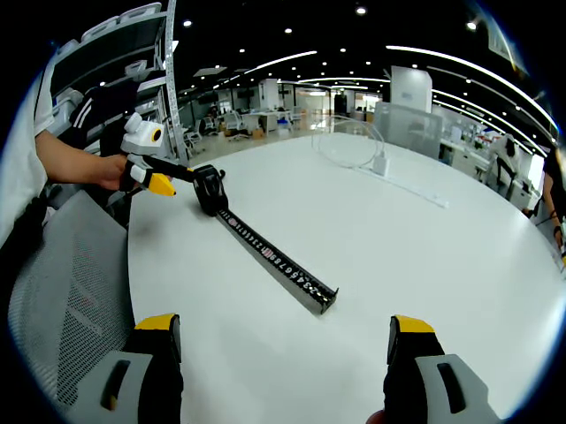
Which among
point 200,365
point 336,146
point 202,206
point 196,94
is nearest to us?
point 200,365

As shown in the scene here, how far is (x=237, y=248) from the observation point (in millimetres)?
259

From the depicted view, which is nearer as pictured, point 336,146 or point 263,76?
point 336,146

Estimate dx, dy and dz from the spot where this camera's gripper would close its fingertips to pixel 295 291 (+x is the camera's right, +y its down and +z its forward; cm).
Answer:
(0.6, 1.0, 6.7)

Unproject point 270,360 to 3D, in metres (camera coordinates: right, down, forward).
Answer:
(-0.014, 0.119, 0.133)

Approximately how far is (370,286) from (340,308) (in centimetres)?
4.6

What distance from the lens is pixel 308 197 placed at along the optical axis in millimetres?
352

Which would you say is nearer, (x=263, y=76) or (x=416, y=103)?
(x=416, y=103)

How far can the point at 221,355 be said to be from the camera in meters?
0.14

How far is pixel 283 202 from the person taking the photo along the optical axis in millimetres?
343

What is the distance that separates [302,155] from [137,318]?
2.003 feet

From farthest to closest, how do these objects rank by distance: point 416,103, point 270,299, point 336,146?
1. point 416,103
2. point 336,146
3. point 270,299

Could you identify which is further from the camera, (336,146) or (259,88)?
(259,88)

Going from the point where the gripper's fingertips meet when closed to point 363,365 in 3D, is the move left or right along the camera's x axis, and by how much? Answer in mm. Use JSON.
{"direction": "right", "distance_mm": 64}

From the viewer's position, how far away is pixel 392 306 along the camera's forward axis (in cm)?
16.4

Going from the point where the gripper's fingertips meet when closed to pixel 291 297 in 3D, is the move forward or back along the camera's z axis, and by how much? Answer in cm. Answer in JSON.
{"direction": "forward", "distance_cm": 6.3}

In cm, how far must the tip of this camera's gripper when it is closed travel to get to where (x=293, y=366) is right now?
6.0

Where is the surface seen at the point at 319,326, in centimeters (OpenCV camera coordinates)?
(3.2, 9.7, 15.9)

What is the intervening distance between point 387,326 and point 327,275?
92mm

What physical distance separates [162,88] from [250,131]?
12.765ft

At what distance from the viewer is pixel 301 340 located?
0.15 meters

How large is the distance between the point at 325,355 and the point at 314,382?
28 millimetres

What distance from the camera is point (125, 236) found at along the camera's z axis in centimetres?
30.6

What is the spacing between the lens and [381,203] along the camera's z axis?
1.061 ft

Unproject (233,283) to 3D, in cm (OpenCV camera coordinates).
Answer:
(-6.1, 6.8, 20.5)

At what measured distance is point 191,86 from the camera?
409.2 cm

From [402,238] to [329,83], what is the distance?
670.6 cm
